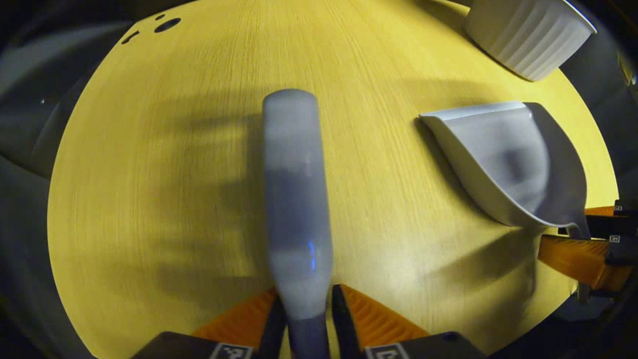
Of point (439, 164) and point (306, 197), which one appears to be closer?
point (306, 197)

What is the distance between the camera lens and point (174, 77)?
6.54 inches

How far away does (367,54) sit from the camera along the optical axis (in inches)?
7.30

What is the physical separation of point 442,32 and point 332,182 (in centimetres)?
27.3

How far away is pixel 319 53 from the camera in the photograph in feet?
0.595

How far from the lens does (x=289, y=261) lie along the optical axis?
0.322 feet

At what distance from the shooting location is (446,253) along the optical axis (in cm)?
14.9

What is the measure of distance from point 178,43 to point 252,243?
248 millimetres

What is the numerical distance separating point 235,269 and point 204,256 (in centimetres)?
2.4

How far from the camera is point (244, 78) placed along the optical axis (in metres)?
0.169

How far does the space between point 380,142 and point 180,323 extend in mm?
220

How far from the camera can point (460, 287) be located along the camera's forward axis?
0.143m

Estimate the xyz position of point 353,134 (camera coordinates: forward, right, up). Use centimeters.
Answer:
(16.4, 2.5, 3.7)

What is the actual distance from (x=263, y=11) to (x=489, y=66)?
0.937 feet

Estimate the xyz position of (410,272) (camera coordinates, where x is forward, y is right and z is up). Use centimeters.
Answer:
(14.4, 6.6, -7.5)

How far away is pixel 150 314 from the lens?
0.119 meters

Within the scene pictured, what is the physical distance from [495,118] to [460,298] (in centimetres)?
19.4

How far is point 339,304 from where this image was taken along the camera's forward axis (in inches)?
4.34

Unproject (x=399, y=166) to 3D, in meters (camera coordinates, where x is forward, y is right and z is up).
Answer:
(0.162, 0.058, 0.011)

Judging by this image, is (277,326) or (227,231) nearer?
(277,326)
